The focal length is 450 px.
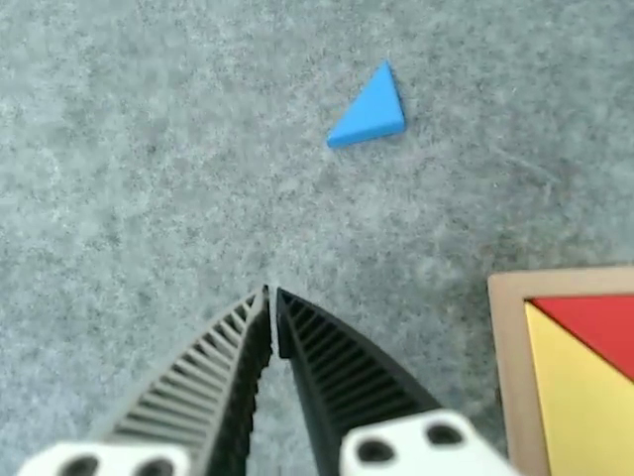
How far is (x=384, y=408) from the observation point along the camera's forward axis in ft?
0.275

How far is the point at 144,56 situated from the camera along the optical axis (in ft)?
0.789

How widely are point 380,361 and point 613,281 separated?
108 millimetres

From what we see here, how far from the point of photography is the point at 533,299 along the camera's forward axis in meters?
0.160

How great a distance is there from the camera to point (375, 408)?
0.085 meters

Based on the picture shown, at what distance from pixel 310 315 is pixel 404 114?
0.380 feet

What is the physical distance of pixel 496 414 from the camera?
0.532 feet

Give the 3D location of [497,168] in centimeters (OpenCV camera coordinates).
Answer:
(7.5, -3.1, 18.4)

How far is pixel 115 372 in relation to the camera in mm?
191

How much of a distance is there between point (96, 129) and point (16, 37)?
10.4 centimetres

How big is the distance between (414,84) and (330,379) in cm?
15.0

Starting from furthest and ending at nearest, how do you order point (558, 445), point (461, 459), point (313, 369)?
point (558, 445)
point (313, 369)
point (461, 459)

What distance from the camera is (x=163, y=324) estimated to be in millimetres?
192

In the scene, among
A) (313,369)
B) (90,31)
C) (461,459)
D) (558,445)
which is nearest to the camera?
(461,459)

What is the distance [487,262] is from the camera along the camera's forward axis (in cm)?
17.5

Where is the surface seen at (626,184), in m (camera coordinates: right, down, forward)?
(0.120, -0.022, 0.172)

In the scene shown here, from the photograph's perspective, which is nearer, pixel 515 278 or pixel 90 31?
pixel 515 278

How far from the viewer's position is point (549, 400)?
149 millimetres

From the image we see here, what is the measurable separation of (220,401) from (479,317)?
117 millimetres

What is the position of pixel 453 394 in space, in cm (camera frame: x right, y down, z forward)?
(5.1, 5.6, 16.6)

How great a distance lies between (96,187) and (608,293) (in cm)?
22.4

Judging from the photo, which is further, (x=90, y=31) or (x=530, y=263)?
(x=90, y=31)
